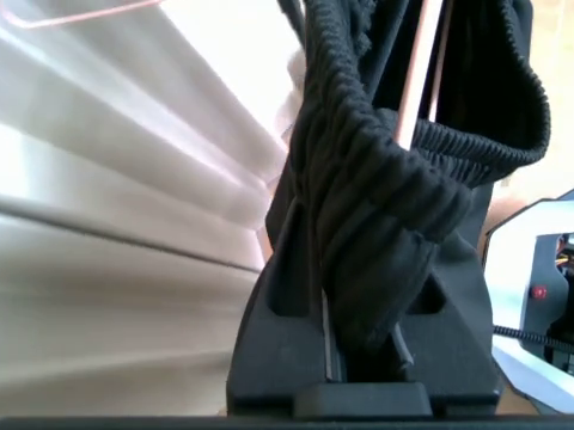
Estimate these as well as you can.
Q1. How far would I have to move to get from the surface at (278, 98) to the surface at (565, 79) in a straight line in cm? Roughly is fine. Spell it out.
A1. Ninety centimetres

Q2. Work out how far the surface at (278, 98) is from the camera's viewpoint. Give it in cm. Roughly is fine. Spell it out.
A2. One hundred twenty-three centimetres

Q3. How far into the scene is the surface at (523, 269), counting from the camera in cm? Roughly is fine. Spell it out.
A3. Eighty-three centimetres

